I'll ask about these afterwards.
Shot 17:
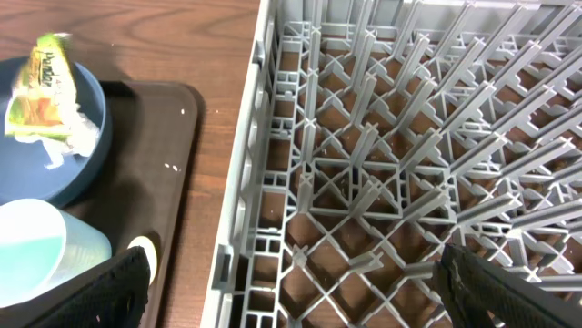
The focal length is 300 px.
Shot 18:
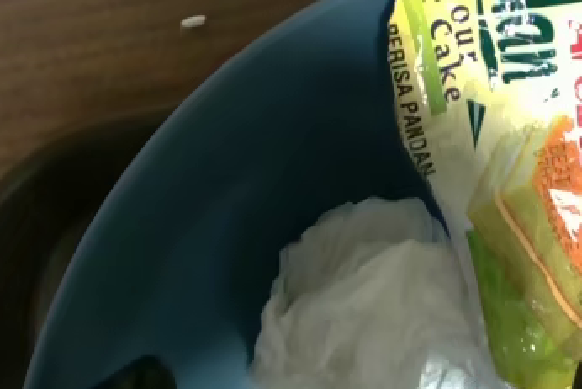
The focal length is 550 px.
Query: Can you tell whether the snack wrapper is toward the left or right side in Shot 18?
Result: Right
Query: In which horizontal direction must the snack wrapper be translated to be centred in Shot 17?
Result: Right
